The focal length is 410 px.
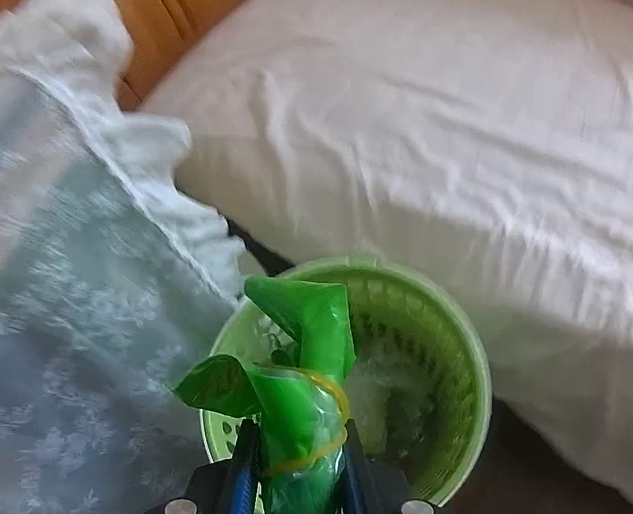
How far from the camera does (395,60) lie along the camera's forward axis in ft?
1.92

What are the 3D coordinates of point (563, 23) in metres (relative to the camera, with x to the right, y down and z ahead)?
(0.460, -0.464, 0.586)

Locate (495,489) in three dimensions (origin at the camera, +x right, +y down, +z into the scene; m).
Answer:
(0.374, 0.453, 0.684)

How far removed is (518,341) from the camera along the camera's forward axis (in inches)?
14.99

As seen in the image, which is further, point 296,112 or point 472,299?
point 296,112

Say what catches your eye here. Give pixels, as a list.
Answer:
- green plastic wrapper [303, 372]

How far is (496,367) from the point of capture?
40.6 centimetres

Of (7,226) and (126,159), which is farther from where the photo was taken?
(126,159)

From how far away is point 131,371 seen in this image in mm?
360

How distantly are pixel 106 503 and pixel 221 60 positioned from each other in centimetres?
73.6

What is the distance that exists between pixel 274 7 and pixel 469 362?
78.0 centimetres

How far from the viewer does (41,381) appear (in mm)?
290

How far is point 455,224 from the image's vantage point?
1.388ft

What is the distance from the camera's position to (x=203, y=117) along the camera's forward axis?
617mm

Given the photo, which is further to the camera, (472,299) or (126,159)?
(472,299)

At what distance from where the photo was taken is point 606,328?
329 mm

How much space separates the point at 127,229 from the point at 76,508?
1.125ft

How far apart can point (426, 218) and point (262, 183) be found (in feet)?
0.71
